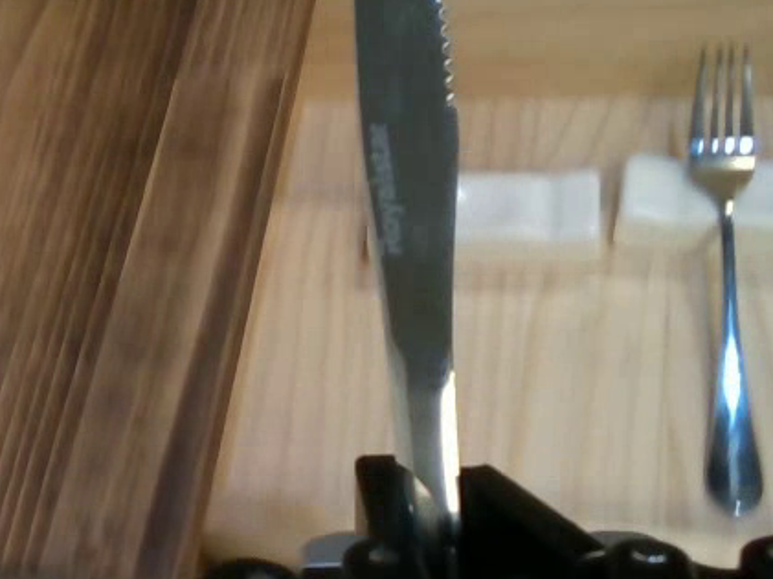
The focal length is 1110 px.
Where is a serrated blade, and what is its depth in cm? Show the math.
Location: (406, 201)
Endpoints: (372, 205), (456, 199)
Size in pixels = sqrt((456 - 372)^2 + (205 - 199)^2) = 84 px
True size: about 1.2 cm
Distance = focal length * true size / size in pixels = 1110 * 1.2 / 84 = 15.9 cm
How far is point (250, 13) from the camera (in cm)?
49.3
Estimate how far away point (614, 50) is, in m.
0.537
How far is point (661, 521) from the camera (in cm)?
44.9
